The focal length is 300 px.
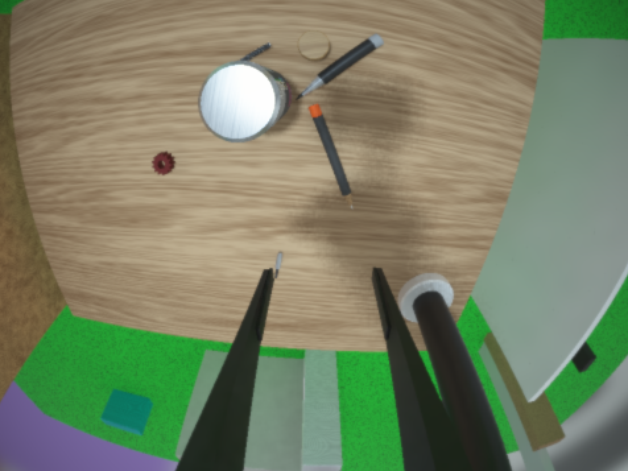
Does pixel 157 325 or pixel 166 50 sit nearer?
pixel 166 50

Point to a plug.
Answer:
(279, 263)

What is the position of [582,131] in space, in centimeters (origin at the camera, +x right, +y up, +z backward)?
(45.5, 18.9, -33.8)

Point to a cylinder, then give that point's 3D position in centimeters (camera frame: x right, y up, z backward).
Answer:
(313,45), at (-0.1, 19.8, -26.5)

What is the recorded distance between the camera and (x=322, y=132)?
1.053 feet

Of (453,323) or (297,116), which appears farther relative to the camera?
(453,323)

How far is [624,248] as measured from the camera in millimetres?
256

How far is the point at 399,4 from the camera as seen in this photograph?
255 mm

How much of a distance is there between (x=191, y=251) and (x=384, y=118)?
0.32 m

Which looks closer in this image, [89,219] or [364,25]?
[364,25]

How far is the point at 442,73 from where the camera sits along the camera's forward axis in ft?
0.96

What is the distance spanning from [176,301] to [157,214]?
0.16m

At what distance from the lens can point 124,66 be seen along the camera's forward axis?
0.922ft

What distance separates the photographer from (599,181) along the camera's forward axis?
309 millimetres

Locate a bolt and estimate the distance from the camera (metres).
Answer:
(256,52), 0.278 metres

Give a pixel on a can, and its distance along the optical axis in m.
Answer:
(243, 100), 0.204 m

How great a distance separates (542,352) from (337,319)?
39.9 centimetres

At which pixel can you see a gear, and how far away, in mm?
(160, 165), 340 mm

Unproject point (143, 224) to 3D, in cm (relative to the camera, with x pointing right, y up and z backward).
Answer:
(-25.2, 1.9, -38.9)

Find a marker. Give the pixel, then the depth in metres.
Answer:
(331, 152), 0.332 metres

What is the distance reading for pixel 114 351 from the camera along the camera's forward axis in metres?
1.81

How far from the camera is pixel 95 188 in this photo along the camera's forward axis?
358 mm

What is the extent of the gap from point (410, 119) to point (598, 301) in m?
0.40
